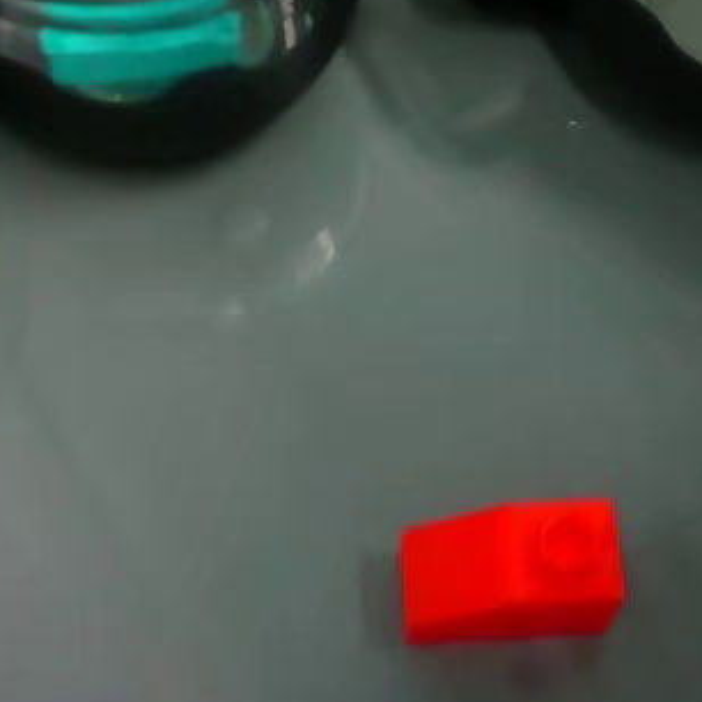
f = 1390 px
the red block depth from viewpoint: 19.7 cm.
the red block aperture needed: 3.3 cm.
